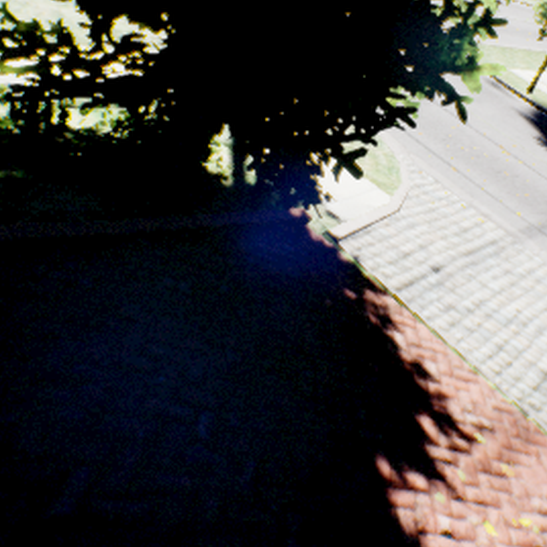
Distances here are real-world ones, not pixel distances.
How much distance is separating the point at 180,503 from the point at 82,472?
21.7 inches

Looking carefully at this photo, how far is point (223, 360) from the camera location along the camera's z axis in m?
5.21

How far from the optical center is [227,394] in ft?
16.2

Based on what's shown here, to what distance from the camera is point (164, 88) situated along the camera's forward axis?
6544mm

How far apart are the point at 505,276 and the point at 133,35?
5.58m

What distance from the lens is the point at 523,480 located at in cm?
577

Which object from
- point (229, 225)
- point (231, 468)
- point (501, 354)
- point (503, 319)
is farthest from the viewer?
point (503, 319)

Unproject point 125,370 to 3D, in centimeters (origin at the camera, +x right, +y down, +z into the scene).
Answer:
(-92, 57, 468)

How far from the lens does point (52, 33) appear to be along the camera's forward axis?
6352 mm

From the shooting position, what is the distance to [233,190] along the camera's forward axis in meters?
7.71

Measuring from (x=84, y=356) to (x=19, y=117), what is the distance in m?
2.23

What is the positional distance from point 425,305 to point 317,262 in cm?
138

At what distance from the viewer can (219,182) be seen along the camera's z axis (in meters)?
7.67

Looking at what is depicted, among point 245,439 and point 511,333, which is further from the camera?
point 511,333

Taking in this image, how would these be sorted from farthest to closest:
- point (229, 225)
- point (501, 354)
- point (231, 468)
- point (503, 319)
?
1. point (503, 319)
2. point (501, 354)
3. point (229, 225)
4. point (231, 468)

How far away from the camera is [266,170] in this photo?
6.36m

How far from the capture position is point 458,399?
6343mm

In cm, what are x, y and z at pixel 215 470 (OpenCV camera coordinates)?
(-30, 112, 437)

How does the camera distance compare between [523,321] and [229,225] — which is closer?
[229,225]

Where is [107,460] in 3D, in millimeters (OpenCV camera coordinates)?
(-867, 960, 4087)

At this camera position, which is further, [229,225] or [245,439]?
[229,225]

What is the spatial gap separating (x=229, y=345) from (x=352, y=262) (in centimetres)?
271

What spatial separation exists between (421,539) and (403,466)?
60 centimetres
